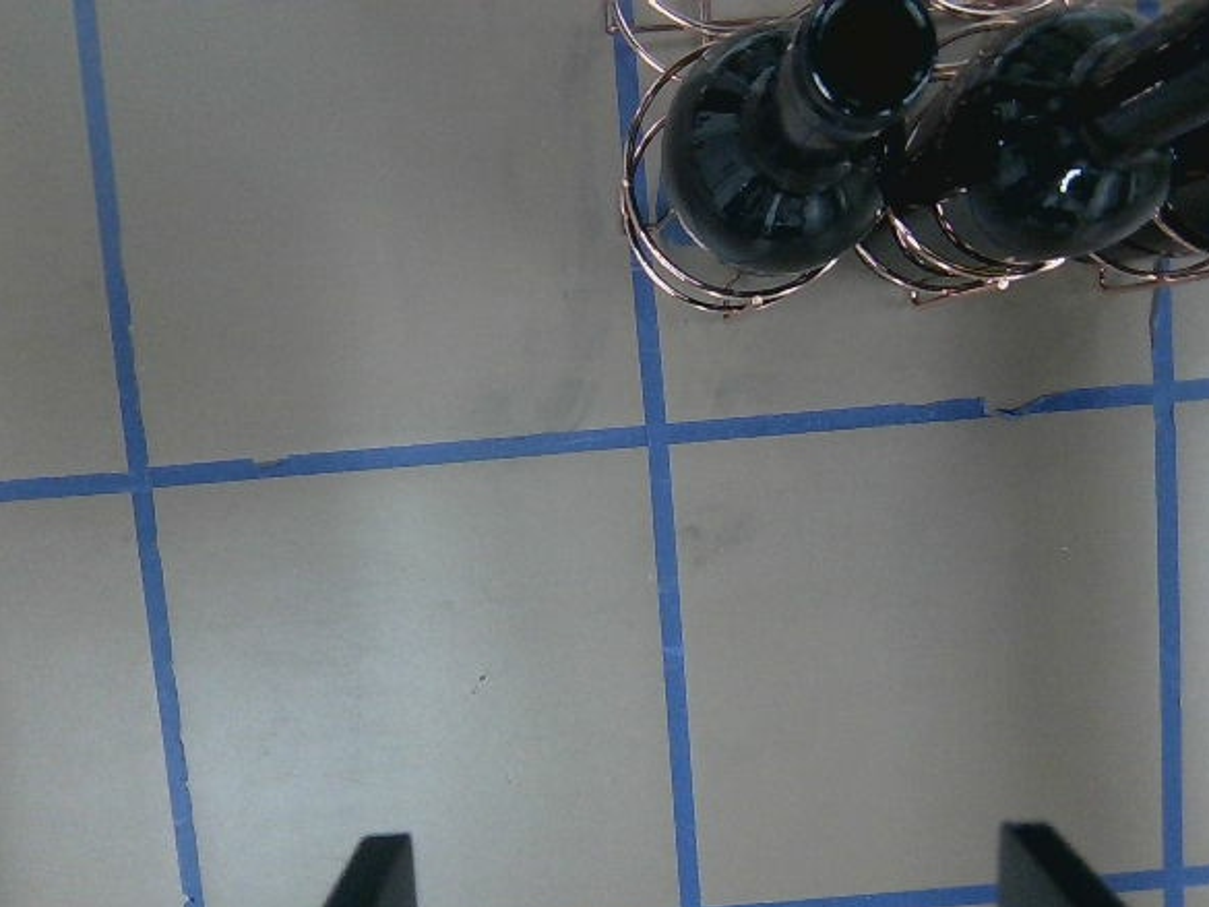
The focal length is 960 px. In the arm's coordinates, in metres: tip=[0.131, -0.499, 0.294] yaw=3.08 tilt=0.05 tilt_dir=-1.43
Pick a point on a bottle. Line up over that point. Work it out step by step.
Bottle: at (773, 145)
Going straight down, the gripper lands at: (663, 591)
Error right in the image ≈ 0.024 m
Error up in the image ≈ 0.142 m
Image right, in the arm's axes = (cos(yaw), sin(yaw)) = (cos(3.08), sin(3.08)) = (-0.998, 0.062)
Image up, in the arm's axes = (-sin(yaw), cos(yaw)) = (-0.062, -0.998)
Move = error right * image right + error up * image up = 0.024 * (-0.998, 0.062) + 0.142 * (-0.062, -0.998) = (-0.033, -0.140) m
Goal = tip + move = (0.131, -0.499) + (-0.033, -0.140) = (0.098, -0.639) m
Length of the move = sqrt((-0.033)^2 + (-0.140)^2) = 0.144 m
Lined up to begin with (within 0.02 m)? 0.144 >= 0.02, so no
